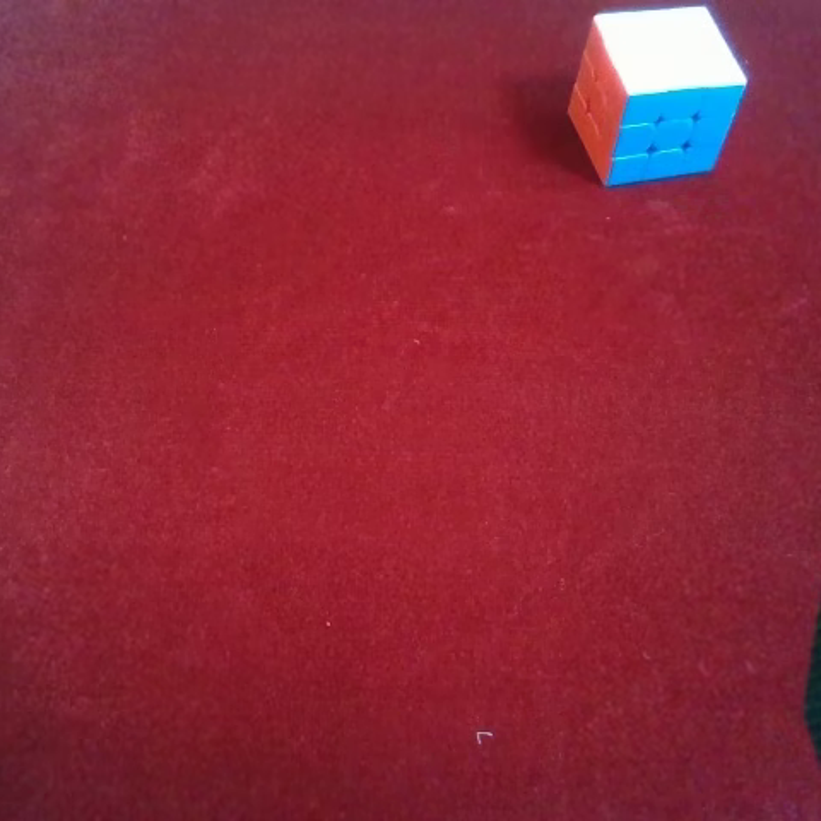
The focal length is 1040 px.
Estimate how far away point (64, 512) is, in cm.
40.0
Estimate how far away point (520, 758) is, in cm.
35.5
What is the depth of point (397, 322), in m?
0.46
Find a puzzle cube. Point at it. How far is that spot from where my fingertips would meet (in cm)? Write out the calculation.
Where the fingertips would meet: pixel (382, 656), depth ≈ 12.0 cm
Puzzle cube: pixel (659, 89), depth ≈ 45.7 cm
Ahead = object depth - fingertip depth = 45.7 - 12.0 = 33.7 cm
Right of the fingertips ≈ 13.1 cm
Down from the fingertips ≈ -16.8 cm
Straight-line distance = sqrt(ahead^2 + right^2 + down^2) = sqrt(33.7^2 + 13.1^2 + (-16.8)^2) = 39.9 cm
